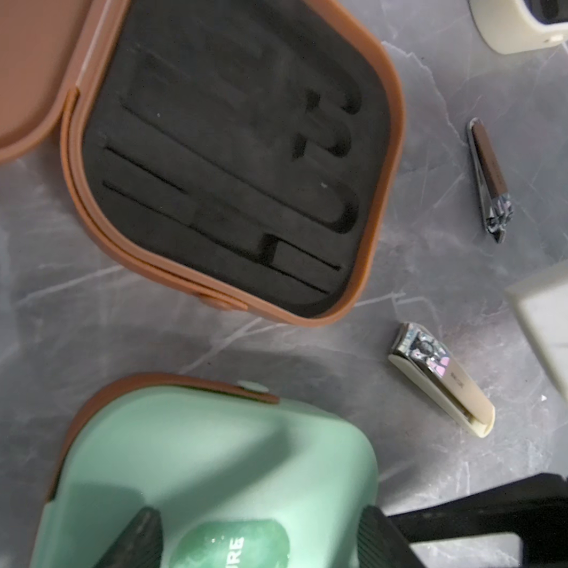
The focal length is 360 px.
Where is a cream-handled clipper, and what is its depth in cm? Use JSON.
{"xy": [419, 354], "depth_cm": 14.9}
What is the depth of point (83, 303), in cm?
10.2
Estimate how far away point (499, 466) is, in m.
0.199
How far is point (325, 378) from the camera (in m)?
0.141
